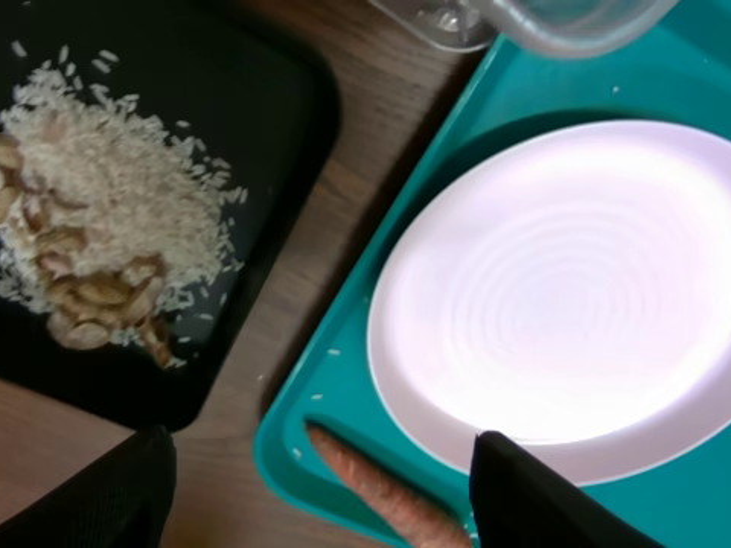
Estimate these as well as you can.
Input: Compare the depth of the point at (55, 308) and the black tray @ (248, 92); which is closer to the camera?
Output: The black tray @ (248, 92).
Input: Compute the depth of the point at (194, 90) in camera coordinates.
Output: 195 millimeters.
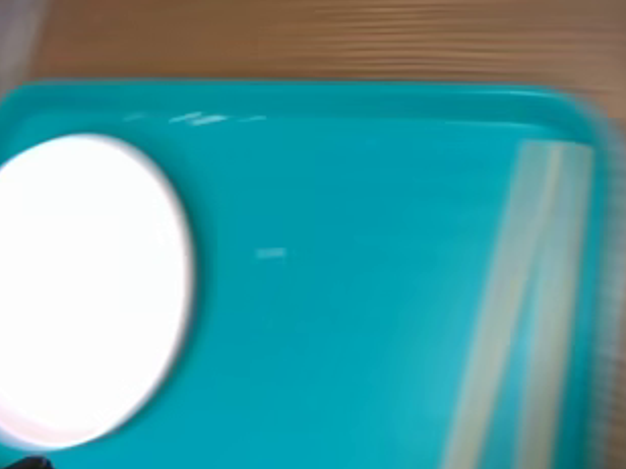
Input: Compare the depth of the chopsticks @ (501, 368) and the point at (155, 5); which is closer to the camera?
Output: The chopsticks @ (501, 368).
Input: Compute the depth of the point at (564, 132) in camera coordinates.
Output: 313 millimeters.
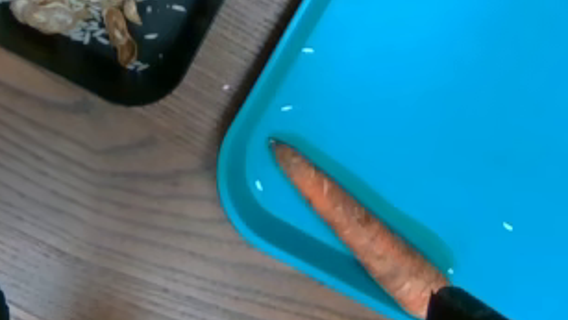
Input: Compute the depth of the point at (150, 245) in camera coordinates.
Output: 319 millimeters.
